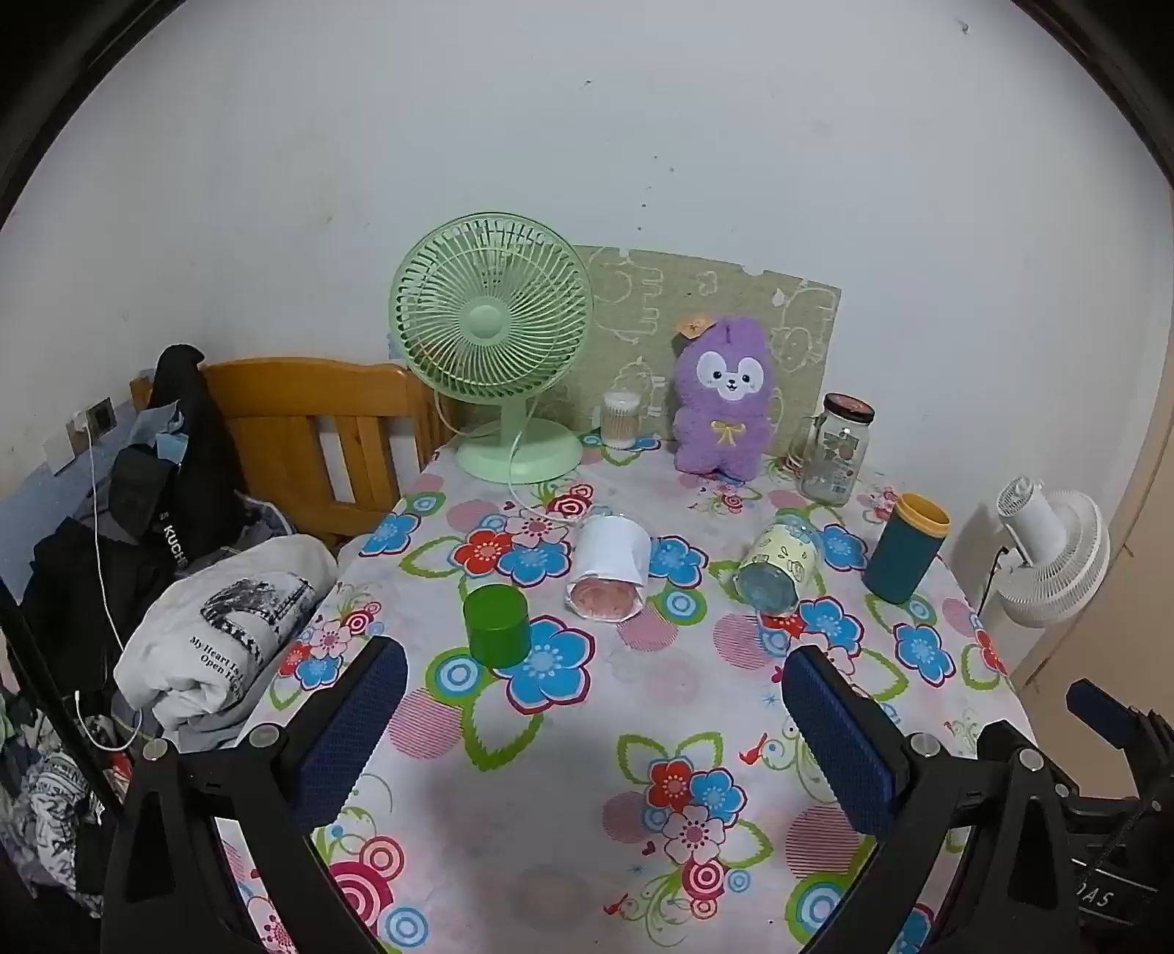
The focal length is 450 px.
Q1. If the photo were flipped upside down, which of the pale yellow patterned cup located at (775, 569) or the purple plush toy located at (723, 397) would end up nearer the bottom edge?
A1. The purple plush toy.

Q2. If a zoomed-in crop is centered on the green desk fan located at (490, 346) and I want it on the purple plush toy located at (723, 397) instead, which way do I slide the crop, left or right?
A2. Right.

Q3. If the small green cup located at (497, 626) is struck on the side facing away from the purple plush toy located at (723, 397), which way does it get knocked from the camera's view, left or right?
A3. Right.

